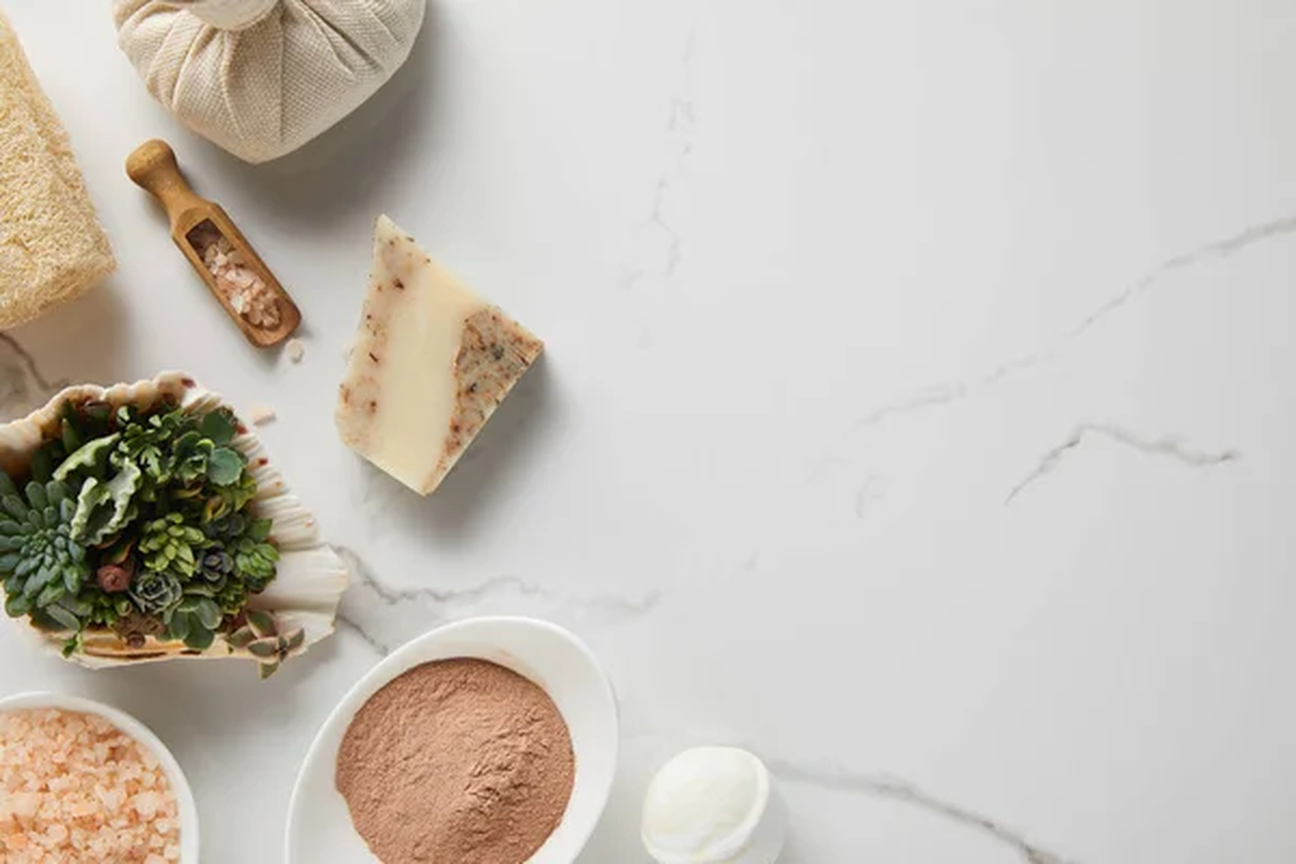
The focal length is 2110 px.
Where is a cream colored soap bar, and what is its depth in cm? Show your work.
Pixel: (424, 366)
Edges: (415, 491), (430, 258)
Span in the image = sqrt((430 - 415)^2 + (491 - 258)^2) = 233 px
Actual span ≈ 7.8 cm
Depth = focal length * actual span / span in the image = 2110 * 7.8 / 233 = 70.6 cm
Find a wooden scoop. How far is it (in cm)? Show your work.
Pixel: (217, 249)
Edges: (139, 147), (286, 338)
Span in the image = sqrt((286 - 139)^2 + (338 - 147)^2) = 241 px
Actual span ≈ 8.1 cm
Depth = focal length * actual span / span in the image = 2110 * 8.1 / 241 = 70.9 cm
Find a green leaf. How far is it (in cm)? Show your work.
Pixel: (104, 506)
Edges: (76, 541), (137, 465)
Span in the image = sqrt((137 - 76)^2 + (541 - 465)^2) = 97 px
Actual span ≈ 3.0 cm
Depth = focal length * actual span / span in the image = 2110 * 3.0 / 97 = 65.3 cm
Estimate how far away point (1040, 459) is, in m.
0.72
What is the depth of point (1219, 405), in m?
0.72
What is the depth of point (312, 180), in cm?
72.7
